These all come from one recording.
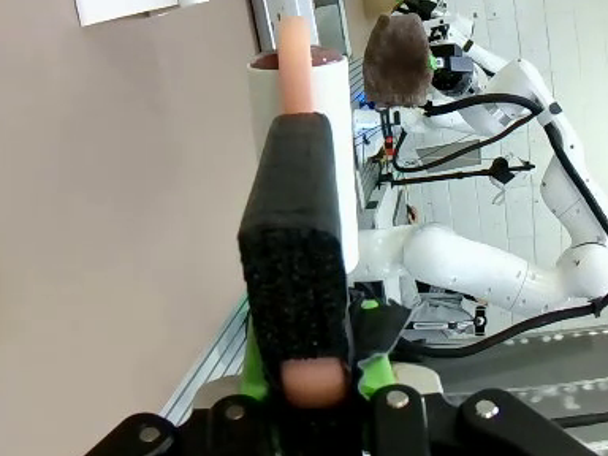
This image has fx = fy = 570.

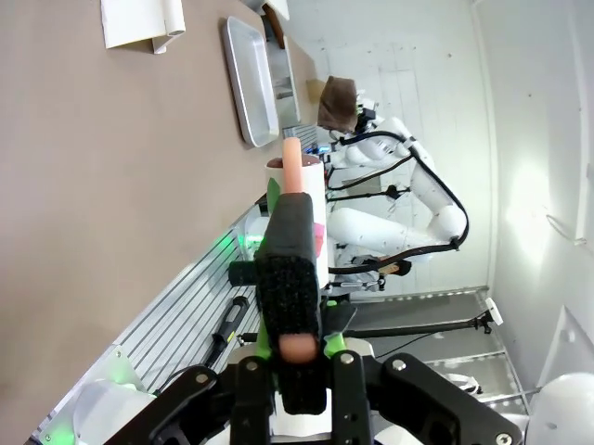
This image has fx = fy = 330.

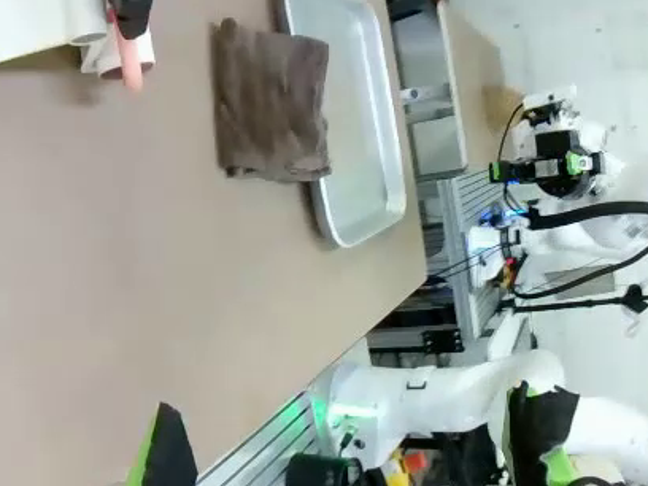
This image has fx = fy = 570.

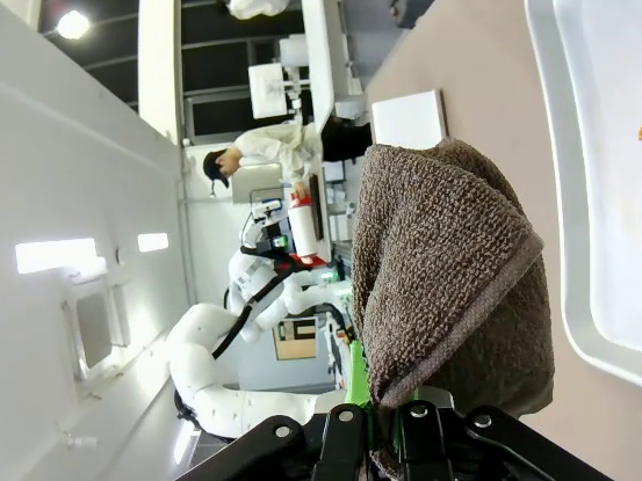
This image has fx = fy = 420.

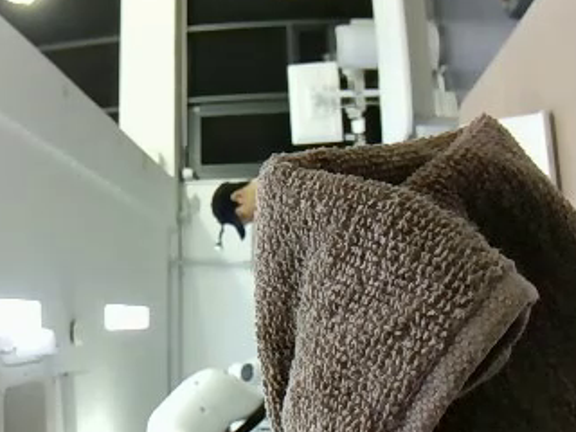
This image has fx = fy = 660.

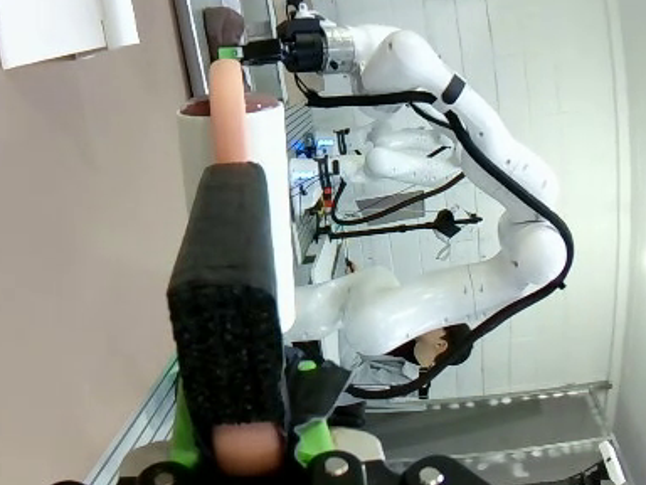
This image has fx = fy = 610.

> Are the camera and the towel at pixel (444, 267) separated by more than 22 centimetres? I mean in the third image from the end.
No.
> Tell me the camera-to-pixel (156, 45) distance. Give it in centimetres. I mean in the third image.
About 48.3 centimetres.
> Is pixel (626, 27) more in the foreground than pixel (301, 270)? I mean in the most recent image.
No.
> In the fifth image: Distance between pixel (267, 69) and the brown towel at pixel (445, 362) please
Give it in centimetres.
About 682.4 centimetres.
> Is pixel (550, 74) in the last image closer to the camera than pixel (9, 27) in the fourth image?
No.
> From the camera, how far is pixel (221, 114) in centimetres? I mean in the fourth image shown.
About 620.0 centimetres.
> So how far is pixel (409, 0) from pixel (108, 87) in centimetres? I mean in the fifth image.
About 504.4 centimetres.
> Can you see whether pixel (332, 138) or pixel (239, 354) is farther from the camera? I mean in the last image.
Pixel (332, 138).
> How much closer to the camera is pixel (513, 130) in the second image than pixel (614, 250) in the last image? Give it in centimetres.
117.1 centimetres.
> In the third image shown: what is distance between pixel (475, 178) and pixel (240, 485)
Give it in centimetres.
About 181.6 centimetres.
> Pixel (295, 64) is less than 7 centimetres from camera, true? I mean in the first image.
No.
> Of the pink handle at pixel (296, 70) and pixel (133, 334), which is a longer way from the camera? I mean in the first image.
Pixel (133, 334).
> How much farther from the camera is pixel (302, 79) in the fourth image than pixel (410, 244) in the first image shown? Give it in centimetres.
400.0 centimetres.
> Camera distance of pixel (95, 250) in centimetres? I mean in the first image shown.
About 44.7 centimetres.
